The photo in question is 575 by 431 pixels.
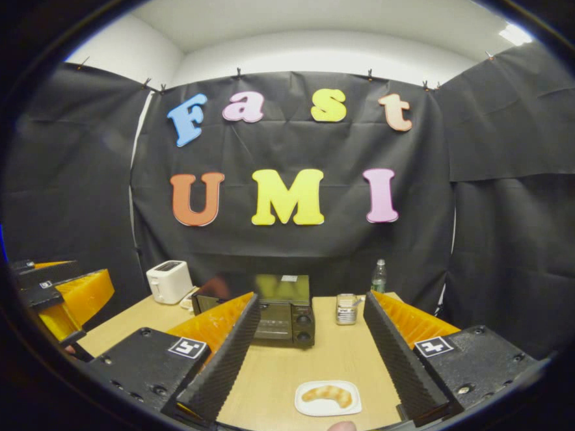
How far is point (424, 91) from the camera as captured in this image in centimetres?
88.3

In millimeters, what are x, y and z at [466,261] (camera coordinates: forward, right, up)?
(727, 887, -265)

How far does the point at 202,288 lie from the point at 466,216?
1.202 metres

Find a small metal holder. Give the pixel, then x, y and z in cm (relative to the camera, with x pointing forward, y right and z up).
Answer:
(346, 309), at (64.6, 20.1, -38.2)

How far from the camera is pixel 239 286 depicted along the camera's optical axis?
0.604m

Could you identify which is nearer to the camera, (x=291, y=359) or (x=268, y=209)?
(x=291, y=359)

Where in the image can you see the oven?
(282,314)

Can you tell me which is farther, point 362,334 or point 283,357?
point 362,334

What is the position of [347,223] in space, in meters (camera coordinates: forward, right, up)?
(0.967, 0.285, -0.043)

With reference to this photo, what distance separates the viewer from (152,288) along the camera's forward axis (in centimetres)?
69.4

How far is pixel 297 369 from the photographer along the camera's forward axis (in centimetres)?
41.6

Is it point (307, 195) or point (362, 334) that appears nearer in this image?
point (362, 334)

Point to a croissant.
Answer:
(326, 394)

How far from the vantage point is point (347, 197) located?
0.973 meters

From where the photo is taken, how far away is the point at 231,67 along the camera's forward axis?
3.246 ft

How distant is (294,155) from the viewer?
100.6cm

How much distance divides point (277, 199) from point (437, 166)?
892 millimetres

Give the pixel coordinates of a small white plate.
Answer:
[304, 406]

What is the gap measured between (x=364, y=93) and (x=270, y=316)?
4.249 feet

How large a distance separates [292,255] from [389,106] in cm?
108.1

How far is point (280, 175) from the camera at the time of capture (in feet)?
3.338
